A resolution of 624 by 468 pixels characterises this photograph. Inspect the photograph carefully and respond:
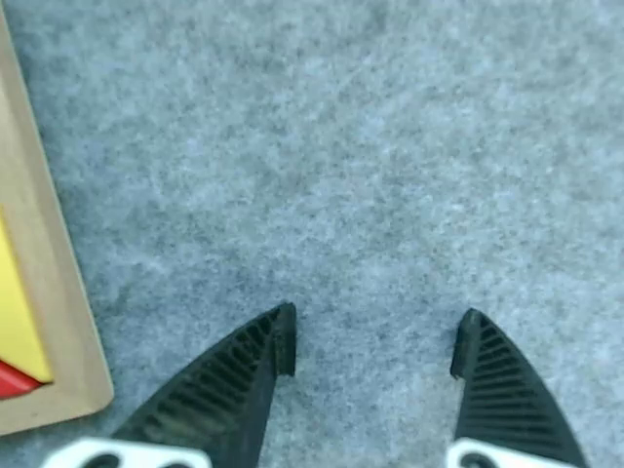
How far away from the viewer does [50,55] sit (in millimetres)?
113

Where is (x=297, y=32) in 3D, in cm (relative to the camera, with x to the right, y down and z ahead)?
(-0.6, -5.1, 11.1)

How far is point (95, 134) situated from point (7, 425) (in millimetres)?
77

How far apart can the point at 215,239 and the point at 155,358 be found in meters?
0.036

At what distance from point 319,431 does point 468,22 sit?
11.3 centimetres

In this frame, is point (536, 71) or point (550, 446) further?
point (536, 71)

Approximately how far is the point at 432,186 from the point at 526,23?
46 mm

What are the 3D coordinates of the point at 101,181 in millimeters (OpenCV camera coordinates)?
(-58, -14, 115)

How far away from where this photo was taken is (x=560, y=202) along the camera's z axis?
115mm

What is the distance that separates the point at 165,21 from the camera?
11.2 cm

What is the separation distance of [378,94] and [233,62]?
0.124 feet

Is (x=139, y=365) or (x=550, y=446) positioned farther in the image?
(x=139, y=365)

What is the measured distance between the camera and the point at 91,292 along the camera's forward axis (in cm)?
11.7

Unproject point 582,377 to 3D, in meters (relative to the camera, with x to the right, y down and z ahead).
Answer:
(0.070, 0.038, 0.118)

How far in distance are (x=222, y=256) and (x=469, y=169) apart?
6.8cm

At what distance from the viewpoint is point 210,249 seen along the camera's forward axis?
0.116 metres

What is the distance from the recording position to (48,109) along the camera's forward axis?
11.4cm

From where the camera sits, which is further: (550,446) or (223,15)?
(223,15)

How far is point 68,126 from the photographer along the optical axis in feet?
0.374

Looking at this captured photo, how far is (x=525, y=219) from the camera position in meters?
0.115

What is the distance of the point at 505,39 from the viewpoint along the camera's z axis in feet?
0.363
